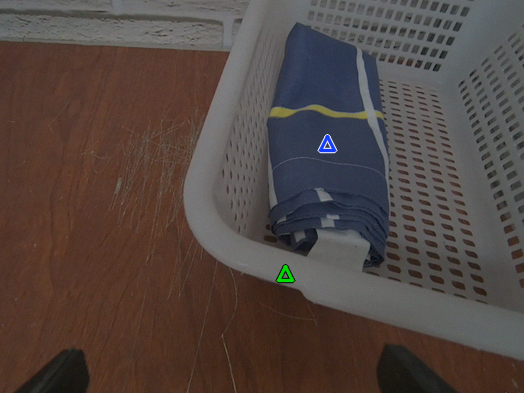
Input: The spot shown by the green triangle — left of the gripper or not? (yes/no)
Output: No.
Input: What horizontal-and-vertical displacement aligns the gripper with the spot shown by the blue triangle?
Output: Needs 0.065 m to the right and 0.014 m up to point at the spot shown by the blue triangle.
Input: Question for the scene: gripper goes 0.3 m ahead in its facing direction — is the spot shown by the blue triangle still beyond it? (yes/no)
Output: No.
